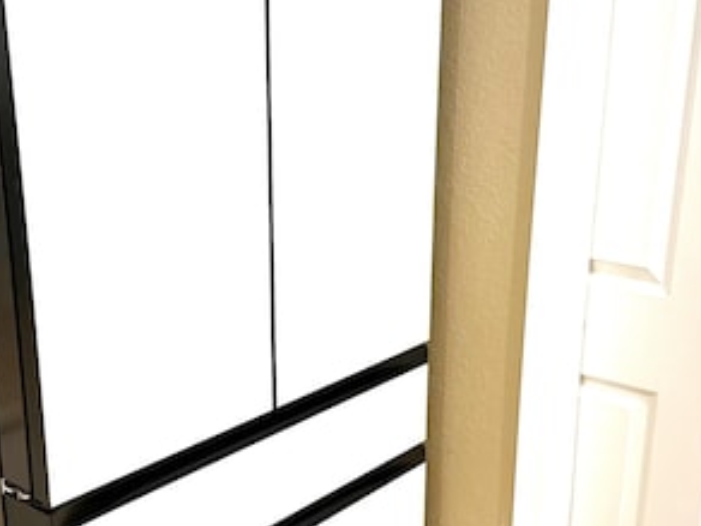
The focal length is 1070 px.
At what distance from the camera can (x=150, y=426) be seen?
152 cm

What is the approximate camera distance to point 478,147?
2019 millimetres

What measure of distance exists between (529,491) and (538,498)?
0.02 m

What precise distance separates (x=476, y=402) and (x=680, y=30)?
2.55 feet

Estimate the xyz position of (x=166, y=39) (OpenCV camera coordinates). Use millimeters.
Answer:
(-246, -298, 1435)

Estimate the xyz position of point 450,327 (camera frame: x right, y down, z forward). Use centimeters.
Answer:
(19, 13, 213)

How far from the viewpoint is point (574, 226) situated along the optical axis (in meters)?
1.93

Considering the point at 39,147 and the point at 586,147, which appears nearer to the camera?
the point at 39,147

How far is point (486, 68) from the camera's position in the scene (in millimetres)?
1978

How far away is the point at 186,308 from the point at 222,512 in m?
0.36

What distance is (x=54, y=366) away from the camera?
1.38m

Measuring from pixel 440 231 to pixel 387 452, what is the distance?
440 millimetres

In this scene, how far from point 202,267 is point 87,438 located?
0.98ft

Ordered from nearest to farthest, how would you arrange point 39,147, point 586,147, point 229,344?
point 39,147
point 229,344
point 586,147

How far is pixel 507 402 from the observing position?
2.08 metres

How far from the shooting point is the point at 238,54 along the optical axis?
1549 millimetres

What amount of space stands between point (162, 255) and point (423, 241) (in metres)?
0.66

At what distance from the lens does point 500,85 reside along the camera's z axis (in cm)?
196

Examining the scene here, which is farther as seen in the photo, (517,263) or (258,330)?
(517,263)

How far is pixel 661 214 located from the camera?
1.89m

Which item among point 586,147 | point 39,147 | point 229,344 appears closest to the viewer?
point 39,147

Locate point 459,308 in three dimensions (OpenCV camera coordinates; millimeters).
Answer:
(211, 90, 2107)

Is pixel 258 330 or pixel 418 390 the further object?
pixel 418 390
